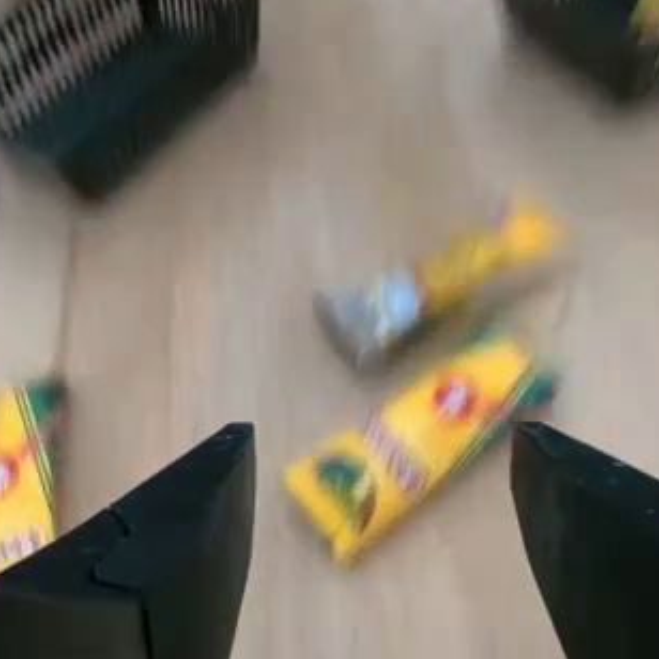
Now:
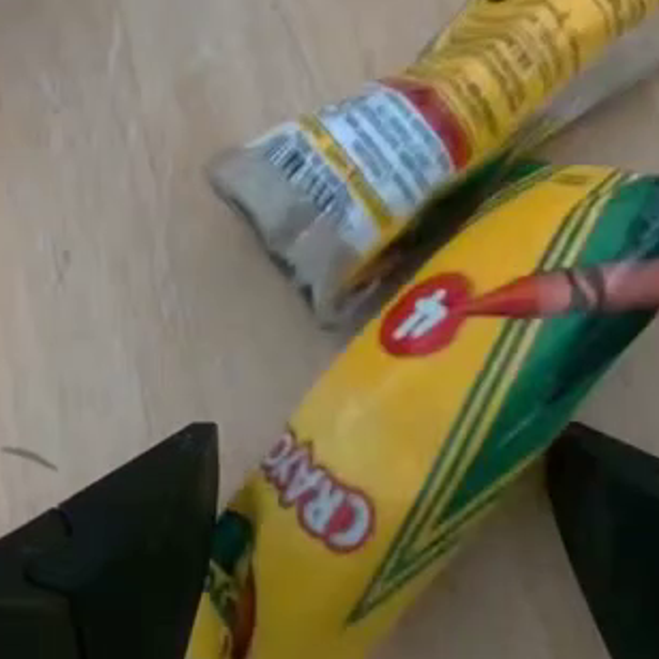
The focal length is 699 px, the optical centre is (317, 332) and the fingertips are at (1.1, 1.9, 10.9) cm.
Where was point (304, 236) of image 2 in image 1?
[357, 333]
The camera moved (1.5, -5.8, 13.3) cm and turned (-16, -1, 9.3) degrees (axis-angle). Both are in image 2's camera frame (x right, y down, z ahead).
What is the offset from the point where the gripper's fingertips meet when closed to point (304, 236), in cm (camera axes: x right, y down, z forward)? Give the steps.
Same point in image 1: (357, 333)
Lens distortion: small
Without the rotation = (357, 333) rotated by (16, 1, -9.3) degrees = (354, 125)
Disparity in y = 125 - 236 = -111 px
Pixels from centre = 125 - 332 = -207 px
Depth = (focal length * move down - pixels from centre * move ahead) / disparity = (699 * (-5.8) - (-207) * 13.3) / (-111) = (-4054.2 - (-2753.1)) / (-111) = -1301.1 / (-111) = 11.7 cm
Right of the camera = (x - centre x) * depth / focal length = (304 - 317) * 11.7 / 699 = -0.2 cm
Down from the camera = (y - centre y) * depth / focal length = (236 - 332) * 11.7 / 699 = -1.6 cm
Offset = (right, down, depth) - fingertips = (-0.2, -1.6, 11.7) - (1.1, 1.9, 10.9) = (-1.3, -3.5, 0.8) cm
Would the fingertips close on that exact spot? no
